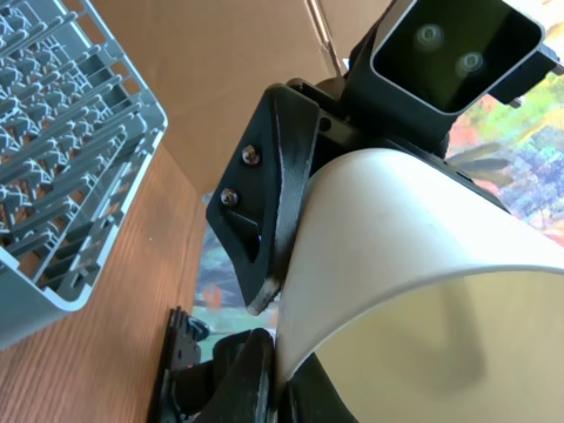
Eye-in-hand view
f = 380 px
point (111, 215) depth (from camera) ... 45.9 centimeters.
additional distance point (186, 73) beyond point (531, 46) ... 68.8 centimeters.
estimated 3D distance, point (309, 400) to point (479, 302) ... 7.5 centimeters.
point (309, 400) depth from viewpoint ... 6.0 centimeters.
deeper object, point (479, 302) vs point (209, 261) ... Point (209, 261).
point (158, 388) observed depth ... 53.3 centimeters.
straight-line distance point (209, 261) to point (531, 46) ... 106.9 centimeters.
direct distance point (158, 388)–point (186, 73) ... 61.1 centimeters.
